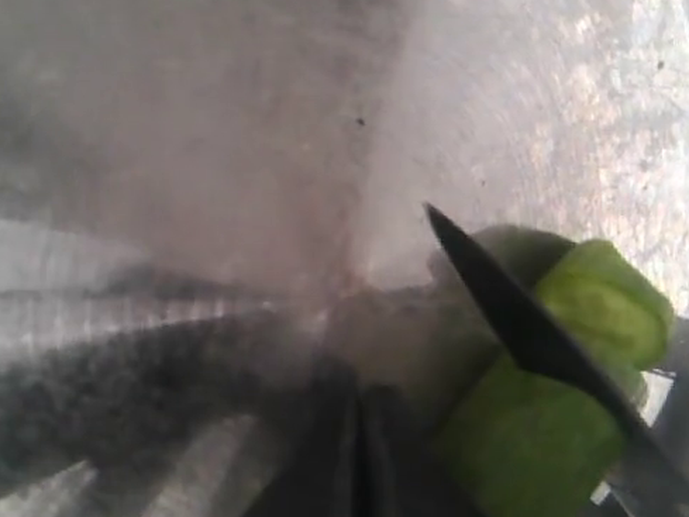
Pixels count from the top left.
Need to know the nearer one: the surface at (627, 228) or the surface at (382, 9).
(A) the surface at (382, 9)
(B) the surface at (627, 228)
(A)
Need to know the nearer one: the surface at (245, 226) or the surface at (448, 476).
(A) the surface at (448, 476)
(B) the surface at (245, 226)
(A)
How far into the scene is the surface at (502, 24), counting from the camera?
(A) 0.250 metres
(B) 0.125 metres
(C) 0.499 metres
(B)
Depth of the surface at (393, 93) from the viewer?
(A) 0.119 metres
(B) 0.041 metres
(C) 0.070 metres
(A)
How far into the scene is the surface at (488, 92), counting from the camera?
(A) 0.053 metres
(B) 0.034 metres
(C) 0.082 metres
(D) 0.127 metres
(D)
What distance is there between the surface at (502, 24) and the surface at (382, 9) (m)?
0.025 metres
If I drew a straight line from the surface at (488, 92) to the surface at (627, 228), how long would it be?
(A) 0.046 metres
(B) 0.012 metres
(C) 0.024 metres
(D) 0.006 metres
(A)
